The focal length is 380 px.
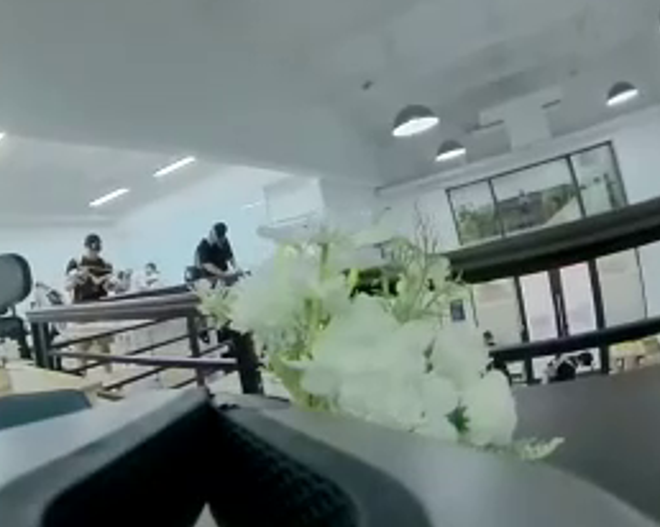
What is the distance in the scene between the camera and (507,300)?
794.8cm

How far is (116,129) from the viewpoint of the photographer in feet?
8.906

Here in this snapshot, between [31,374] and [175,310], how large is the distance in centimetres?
82.9

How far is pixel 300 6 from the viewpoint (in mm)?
3362

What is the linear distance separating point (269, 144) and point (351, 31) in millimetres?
1619

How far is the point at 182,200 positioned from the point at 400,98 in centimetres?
392.2

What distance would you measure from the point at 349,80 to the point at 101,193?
432.1 cm

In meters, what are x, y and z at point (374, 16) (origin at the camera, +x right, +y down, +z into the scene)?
(0.624, -2.652, 3.833)

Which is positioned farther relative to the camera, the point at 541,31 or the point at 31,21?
the point at 541,31

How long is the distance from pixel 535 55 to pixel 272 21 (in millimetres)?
4220

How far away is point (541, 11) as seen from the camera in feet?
13.947

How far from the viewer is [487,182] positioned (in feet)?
23.283

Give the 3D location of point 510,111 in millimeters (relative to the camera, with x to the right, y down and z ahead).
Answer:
(2904, -2237, 5811)

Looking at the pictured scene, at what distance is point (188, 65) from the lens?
314.5 centimetres

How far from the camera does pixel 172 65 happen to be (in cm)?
300.0

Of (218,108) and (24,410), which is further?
(218,108)

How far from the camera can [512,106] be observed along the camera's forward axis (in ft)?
18.950

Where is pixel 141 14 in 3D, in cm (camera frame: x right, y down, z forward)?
(-150.1, -212.8, 257.7)

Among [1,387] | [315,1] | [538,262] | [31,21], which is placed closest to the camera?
[538,262]

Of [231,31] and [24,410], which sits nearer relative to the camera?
[24,410]

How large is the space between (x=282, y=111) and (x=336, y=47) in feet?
3.296

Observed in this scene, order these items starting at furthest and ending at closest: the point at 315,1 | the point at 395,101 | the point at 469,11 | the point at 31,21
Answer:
1. the point at 395,101
2. the point at 469,11
3. the point at 315,1
4. the point at 31,21

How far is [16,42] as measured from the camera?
1.805m
